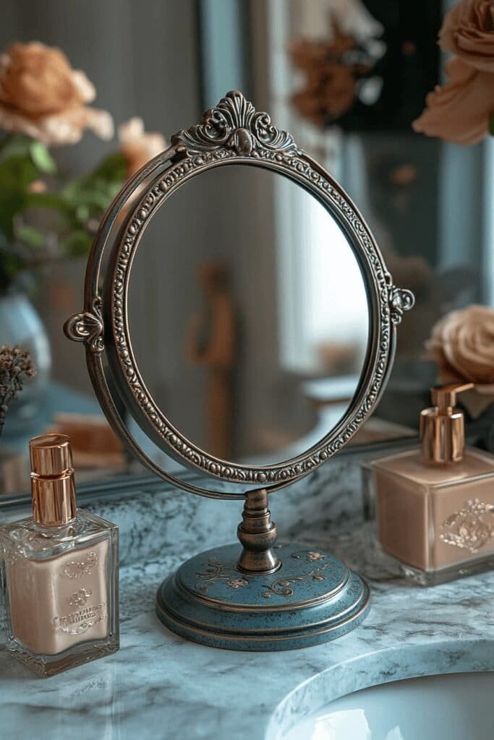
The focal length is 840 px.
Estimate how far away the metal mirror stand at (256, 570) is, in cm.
57.7
